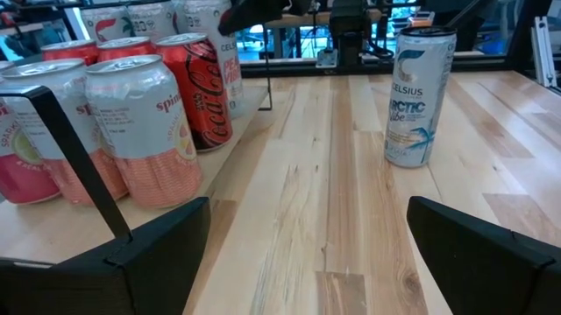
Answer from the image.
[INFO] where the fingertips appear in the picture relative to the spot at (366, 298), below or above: above
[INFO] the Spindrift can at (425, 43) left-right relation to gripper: right
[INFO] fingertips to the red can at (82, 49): 317 millimetres
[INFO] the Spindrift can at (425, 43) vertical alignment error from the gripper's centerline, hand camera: up: 71 millimetres
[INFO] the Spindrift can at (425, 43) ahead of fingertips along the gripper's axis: 210 millimetres
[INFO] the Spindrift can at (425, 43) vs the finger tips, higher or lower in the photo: higher
